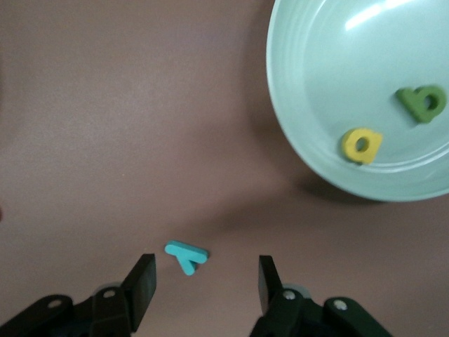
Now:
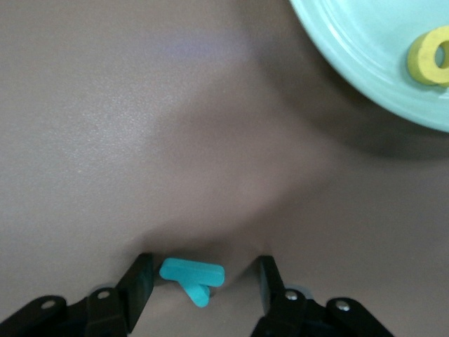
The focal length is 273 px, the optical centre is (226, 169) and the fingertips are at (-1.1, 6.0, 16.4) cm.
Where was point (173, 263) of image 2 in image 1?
[174, 244]
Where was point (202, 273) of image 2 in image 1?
[192, 253]
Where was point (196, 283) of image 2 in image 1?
[187, 259]
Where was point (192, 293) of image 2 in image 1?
[183, 265]
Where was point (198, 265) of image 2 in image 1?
[191, 248]
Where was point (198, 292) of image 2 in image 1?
[188, 265]
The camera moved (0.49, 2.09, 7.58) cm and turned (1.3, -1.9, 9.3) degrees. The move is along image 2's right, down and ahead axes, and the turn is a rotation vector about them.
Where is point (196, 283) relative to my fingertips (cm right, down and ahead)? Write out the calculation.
Same point in image 1: (187, 259)
Lens distortion: small, but there's too little parallax to triangulate reliably
Estimated depth ≈ 14.5 cm
Right of the camera = (x - centre x) * depth / focal length = (196 - 226) * 14.5 / 273 = -1.6 cm
Down from the camera = (y - centre y) * depth / focal length = (283 - 169) * 14.5 / 273 = 6.1 cm
From the fingertips = (right, down, depth) - fingertips = (-1.6, 6.1, 14.5) - (-1.1, 6.0, 16.4) = (-0.5, 0.1, -1.9) cm
Between the fingers? yes
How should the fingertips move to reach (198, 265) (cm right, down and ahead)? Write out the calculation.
Same point in image 1: (191, 248)
Lens distortion: small
Without the rotation = (191, 248) rotated by (-1.3, 1.9, -9.3) degrees = (214, 258)
Shift in x = 214 - 198 = 16 px
Pixels from centre = 214 - 226 = -12 px
Depth = (focal length * move right - pixels from centre * move ahead) / shift = (273 * 0.49 - (-12) * 7.58) / 16 = (133.77 - (-90.96)) / 16 = 224.73 / 16 = 14.0 cm
Right of the camera = (x - centre x) * depth / focal length = (198 - 226) * 14.0 / 273 = -1.4 cm
Down from the camera = (y - centre y) * depth / focal length = (265 - 169) * 14.0 / 273 = 4.9 cm
From the fingertips = (right, down, depth) - fingertips = (-1.4, 4.9, 14.0) - (-1.1, 6.0, 16.4) = (-0.3, -1.1, -2.4) cm
Between the fingers? maybe
